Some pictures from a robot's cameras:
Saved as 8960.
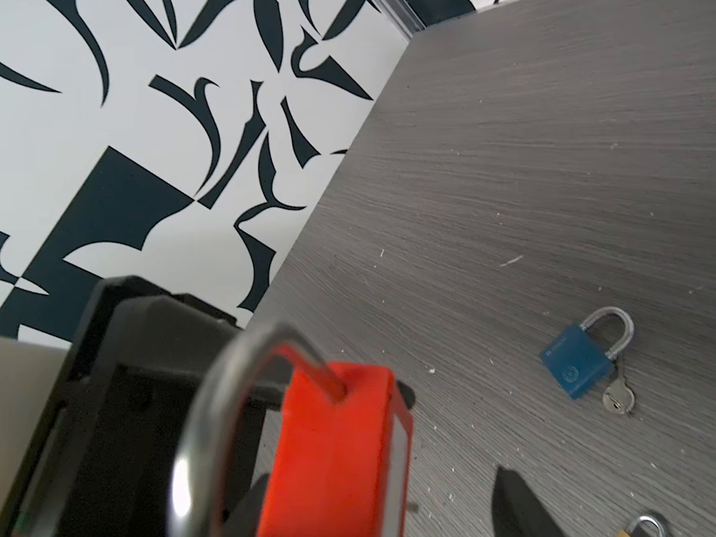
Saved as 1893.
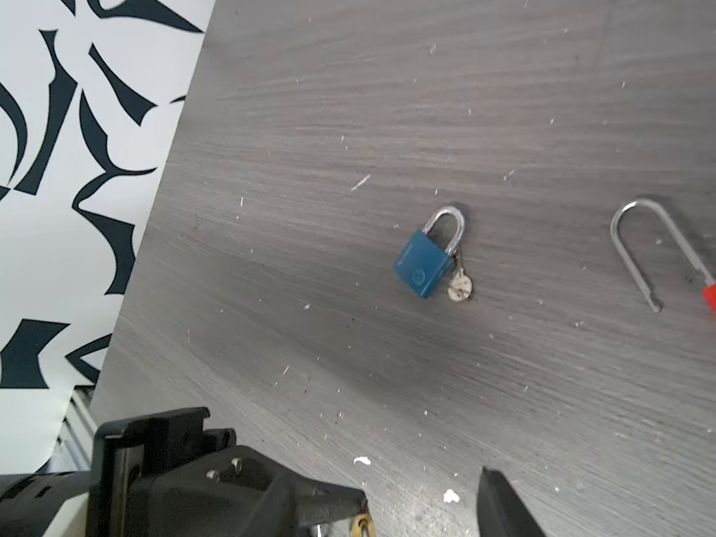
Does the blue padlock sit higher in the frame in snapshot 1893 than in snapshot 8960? yes
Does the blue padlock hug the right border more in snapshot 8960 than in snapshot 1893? yes
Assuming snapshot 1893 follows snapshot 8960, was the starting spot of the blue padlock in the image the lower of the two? yes
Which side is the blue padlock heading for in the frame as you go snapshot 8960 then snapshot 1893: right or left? left
